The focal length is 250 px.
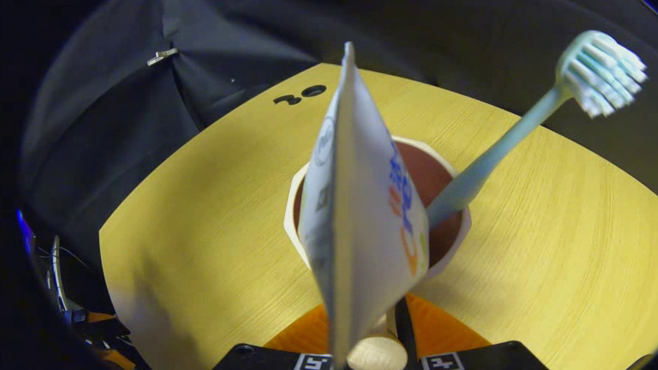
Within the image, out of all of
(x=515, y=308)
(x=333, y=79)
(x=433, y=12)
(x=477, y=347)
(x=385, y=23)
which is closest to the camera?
(x=477, y=347)

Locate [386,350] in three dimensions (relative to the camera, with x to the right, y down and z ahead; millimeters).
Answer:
(16, 64, 62)

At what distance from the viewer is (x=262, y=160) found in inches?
14.49

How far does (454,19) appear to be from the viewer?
220 millimetres

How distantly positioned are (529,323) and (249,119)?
0.586m

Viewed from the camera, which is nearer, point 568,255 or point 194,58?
point 568,255

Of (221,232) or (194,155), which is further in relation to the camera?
(194,155)

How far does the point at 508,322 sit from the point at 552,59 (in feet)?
1.134

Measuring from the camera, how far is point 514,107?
0.283 metres

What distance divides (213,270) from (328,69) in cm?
56.3

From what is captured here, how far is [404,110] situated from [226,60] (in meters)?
0.623

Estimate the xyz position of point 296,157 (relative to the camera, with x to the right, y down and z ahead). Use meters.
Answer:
(-0.049, -0.046, 0.351)

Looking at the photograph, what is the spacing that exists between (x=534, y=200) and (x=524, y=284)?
0.375 feet

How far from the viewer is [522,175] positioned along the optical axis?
0.226 m

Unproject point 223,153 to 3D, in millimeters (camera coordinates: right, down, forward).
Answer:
(-203, -66, 423)

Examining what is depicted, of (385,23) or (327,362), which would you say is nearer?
(327,362)

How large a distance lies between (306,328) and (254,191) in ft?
0.849

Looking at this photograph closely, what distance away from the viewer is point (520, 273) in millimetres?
159

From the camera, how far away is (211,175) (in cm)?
38.7

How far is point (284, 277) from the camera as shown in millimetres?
229

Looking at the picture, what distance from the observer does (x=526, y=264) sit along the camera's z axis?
0.161 meters

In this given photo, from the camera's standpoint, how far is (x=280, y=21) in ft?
1.492

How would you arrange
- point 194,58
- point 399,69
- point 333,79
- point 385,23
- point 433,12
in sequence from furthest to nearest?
point 194,58
point 333,79
point 399,69
point 385,23
point 433,12
